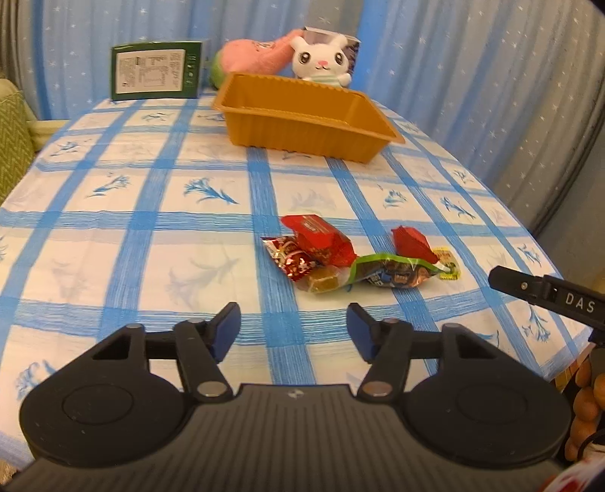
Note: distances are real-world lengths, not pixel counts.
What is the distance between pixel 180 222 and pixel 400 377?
0.776 feet

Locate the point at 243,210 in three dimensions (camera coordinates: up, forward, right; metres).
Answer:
(0.030, 0.282, -0.052)

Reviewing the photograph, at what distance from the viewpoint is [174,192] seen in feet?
0.923

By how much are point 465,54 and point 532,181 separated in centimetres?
67.4

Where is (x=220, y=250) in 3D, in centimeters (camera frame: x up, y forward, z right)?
(-1.0, 23.6, -6.4)

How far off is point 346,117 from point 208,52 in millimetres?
377

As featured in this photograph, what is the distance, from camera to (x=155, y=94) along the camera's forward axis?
48.9cm

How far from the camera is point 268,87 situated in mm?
472

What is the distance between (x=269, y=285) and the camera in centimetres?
21.9

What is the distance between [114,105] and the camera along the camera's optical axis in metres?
0.449

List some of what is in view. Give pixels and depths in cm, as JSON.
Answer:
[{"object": "foil candy", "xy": [287, 261], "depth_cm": 22.2}, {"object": "pink plush", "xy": [257, 57], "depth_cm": 54.9}, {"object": "orange tray", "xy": [303, 121], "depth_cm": 34.6}, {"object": "red packet", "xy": [321, 238], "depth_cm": 20.5}, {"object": "amber candy", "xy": [321, 282], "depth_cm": 21.0}, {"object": "green box", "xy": [157, 72], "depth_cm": 45.9}]

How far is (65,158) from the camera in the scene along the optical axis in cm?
29.0

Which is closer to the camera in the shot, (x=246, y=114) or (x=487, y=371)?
(x=487, y=371)

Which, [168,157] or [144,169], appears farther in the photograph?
[168,157]

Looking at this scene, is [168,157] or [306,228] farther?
[168,157]

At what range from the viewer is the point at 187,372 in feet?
0.213

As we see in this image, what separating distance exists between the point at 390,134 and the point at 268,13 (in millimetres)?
668

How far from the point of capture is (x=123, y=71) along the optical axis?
433mm
